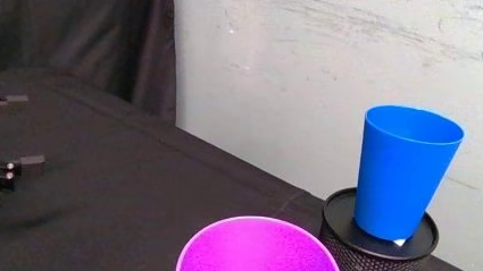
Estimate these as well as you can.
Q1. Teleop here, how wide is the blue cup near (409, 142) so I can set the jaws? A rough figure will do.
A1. 52 millimetres

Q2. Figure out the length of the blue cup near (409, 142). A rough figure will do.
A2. 94 millimetres

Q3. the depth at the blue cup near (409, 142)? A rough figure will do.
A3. 272 millimetres

